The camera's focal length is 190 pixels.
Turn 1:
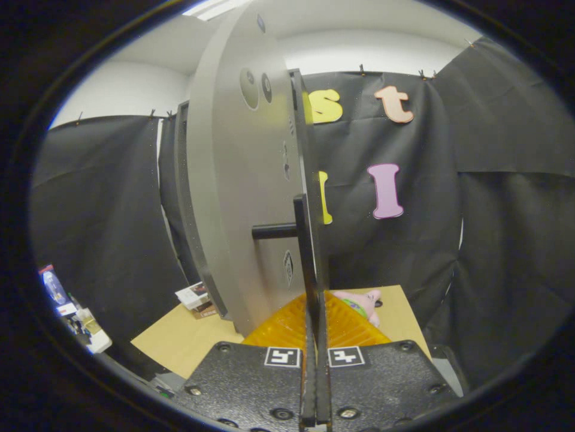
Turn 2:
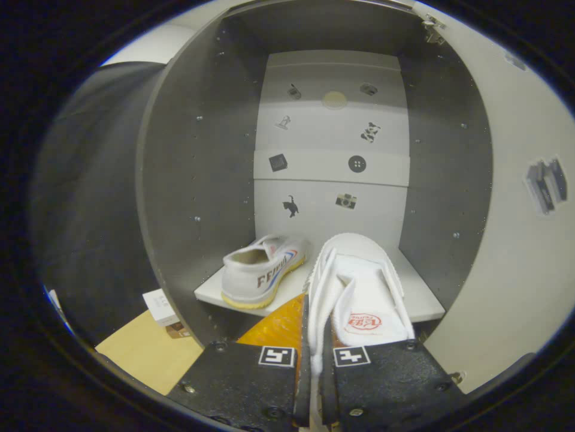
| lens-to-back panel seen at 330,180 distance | 40.0 centimetres |
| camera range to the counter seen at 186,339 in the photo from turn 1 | 57.8 centimetres |
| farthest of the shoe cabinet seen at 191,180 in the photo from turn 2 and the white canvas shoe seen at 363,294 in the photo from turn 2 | the shoe cabinet |
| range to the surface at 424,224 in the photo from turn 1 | 84.4 centimetres |
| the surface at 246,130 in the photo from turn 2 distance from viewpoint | 36.5 centimetres |
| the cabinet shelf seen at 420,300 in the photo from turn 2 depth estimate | 19.0 centimetres |
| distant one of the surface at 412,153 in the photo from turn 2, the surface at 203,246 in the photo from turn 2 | the surface at 412,153 in the photo from turn 2 |
